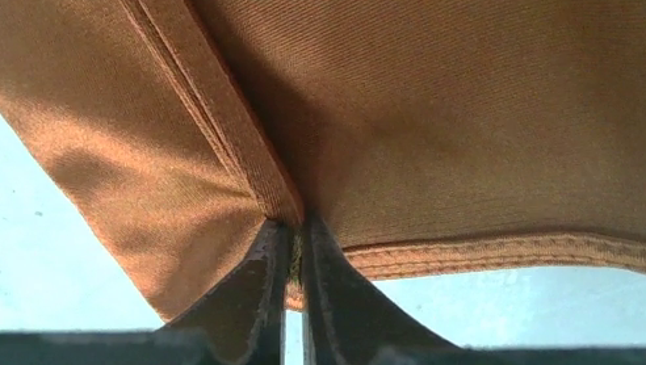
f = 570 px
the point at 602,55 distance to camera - 10.3 cm.
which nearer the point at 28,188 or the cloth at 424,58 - The cloth at 424,58.
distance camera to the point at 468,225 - 13.3 cm.
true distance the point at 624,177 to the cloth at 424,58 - 4.6 cm.
